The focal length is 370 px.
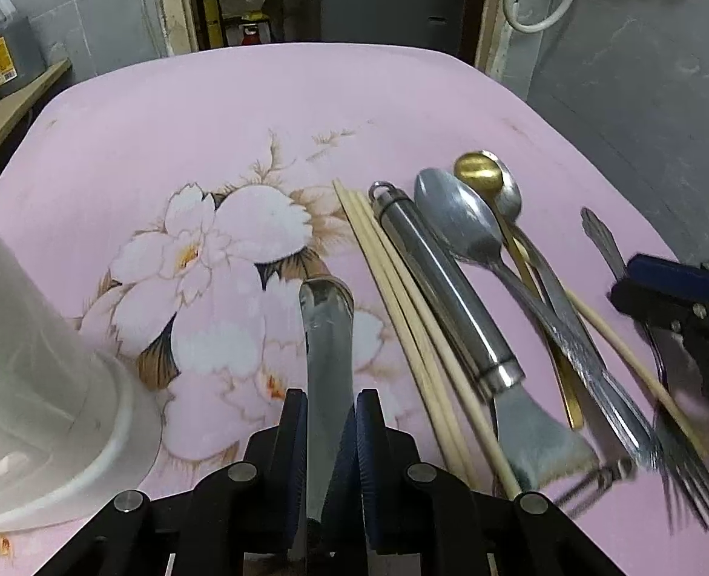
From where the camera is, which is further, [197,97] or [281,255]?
[197,97]

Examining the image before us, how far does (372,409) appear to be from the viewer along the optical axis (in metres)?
0.103

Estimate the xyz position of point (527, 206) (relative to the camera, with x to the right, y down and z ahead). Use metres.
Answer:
(0.098, -0.047, 0.191)

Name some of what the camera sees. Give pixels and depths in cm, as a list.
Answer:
- metal utensil handle [326, 359]: 13.2 cm

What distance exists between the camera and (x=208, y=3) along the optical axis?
1145 millimetres

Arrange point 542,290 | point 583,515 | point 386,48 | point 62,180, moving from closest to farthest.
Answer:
point 583,515 → point 542,290 → point 62,180 → point 386,48

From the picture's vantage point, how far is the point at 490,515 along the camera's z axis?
2.53 inches

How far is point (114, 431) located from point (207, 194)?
0.425 ft

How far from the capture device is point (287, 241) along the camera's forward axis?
165mm

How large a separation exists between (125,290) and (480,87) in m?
0.319

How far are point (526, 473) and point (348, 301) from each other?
0.095 m

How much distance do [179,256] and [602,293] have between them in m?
0.206

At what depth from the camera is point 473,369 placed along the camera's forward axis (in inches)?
5.10

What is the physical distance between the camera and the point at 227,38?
1392mm

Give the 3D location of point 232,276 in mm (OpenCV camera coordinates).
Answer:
(-51, -5, 150)

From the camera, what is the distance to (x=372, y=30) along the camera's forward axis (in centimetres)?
94.5

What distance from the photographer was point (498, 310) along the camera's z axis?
149mm

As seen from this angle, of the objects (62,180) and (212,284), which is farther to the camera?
(62,180)
